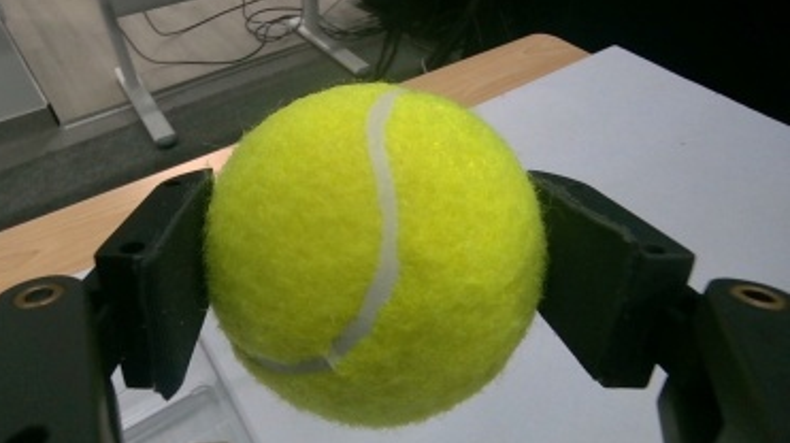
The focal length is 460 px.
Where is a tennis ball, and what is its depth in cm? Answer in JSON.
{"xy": [373, 250], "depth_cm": 7.8}
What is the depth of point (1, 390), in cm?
5.6
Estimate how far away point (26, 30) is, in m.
2.004
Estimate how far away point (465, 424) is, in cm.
25.7
